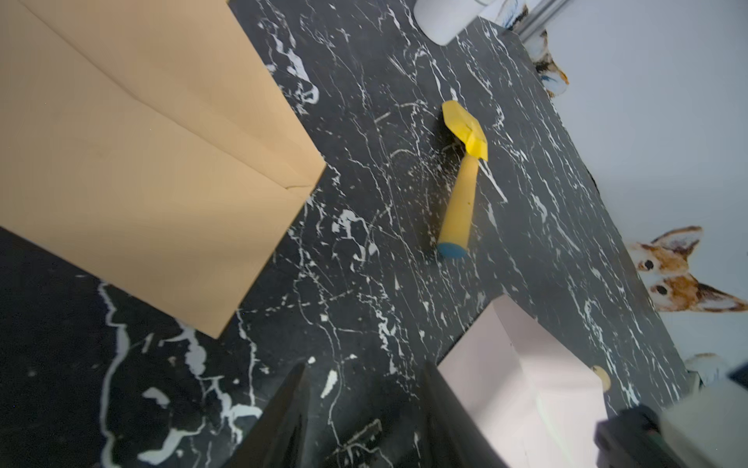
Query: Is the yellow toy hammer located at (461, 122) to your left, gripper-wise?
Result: no
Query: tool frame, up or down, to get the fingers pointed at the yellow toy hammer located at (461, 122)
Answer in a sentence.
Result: For pointing at the yellow toy hammer located at (461, 122), the required vertical shift in the end effector's frame is up.
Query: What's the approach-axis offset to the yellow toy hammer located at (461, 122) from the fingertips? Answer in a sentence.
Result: Moving straight along its axis, the tool tip reaches the level of the yellow toy hammer located at (461, 122) after 23.5 centimetres.
